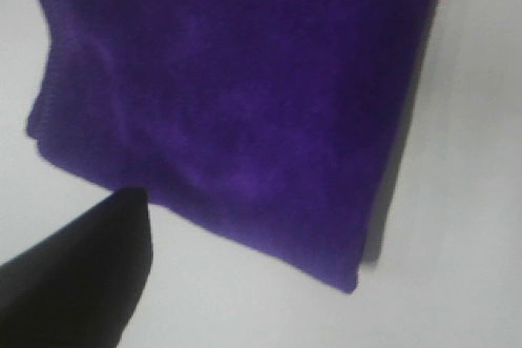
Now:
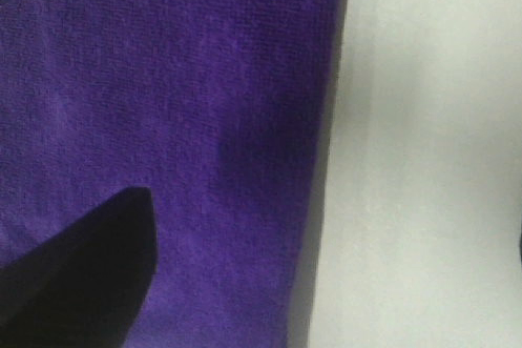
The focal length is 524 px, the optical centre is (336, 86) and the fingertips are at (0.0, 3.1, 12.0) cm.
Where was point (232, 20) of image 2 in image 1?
out of view
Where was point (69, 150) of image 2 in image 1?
[198, 62]
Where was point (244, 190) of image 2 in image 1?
[351, 95]
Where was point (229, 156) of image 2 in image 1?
[343, 64]
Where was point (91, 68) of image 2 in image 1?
out of view
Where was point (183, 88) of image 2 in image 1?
[308, 9]
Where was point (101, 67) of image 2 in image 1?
out of view
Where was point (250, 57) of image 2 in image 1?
out of view
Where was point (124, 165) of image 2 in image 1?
[247, 75]
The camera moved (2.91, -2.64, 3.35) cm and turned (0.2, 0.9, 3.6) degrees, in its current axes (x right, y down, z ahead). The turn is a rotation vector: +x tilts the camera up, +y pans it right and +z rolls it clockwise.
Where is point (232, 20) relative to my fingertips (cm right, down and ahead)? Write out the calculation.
Match in image 1: out of view, so can't triangulate
Estimated depth ≈ 13.6 cm
Right of the camera = (x − centre x) × depth / focal length = (232 − 336) × 13.6 / 524 = -2.7 cm
Down from the camera = (y − centre y) × depth / focal length = (20 − 86) × 13.6 / 524 = -1.7 cm
From the fingertips = (right, down, depth) − fingertips = (-2.7, -1.7, 13.6) − (0.0, 3.1, 12.0) = (-2.7, -4.8, 1.6) cm
Is that point where the fingertips would close? no
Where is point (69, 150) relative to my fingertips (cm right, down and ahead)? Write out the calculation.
Match in image 1: (198, 62)
Lens distortion: small
With the camera's turn undone = (198, 62) rotated by (-0.2, -0.9, -3.6) degrees = (188, 73)
Disparity in x = 188 − 69 = 119 px
Pixels from centre = 188 − 336 = -148 px
Depth = (focal length × move right − pixels from centre × move ahead) / disparity = (524 × 2.91 − (-148) × 3.35) / 119 = (1524.84 − (-495.8)) / 119 = 2020.64 / 119 = 17.0 cm
Right of the camera = (x − centre x) × depth / focal length = (69 − 336) × 17.0 / 524 = -8.7 cm
Down from the camera = (y − centre y) × depth / focal length = (150 − 86) × 17.0 / 524 = 2.1 cm
From the fingertips = (right, down, depth) − fingertips = (-8.7, 2.1, 17.0) − (0.0, 3.1, 12.0) = (-8.7, -1.0, 5.0) cm
Is that point where the fingertips would close? no
